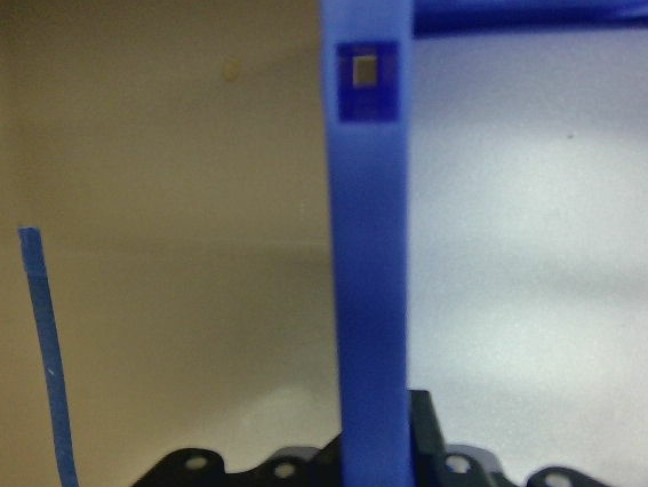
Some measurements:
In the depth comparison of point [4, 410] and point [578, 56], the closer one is point [578, 56].
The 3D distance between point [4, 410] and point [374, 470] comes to 24.0 centimetres.
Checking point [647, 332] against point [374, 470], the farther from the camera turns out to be point [647, 332].
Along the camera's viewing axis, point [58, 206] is 23.3 centimetres out.
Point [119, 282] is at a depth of 24.2 centimetres.
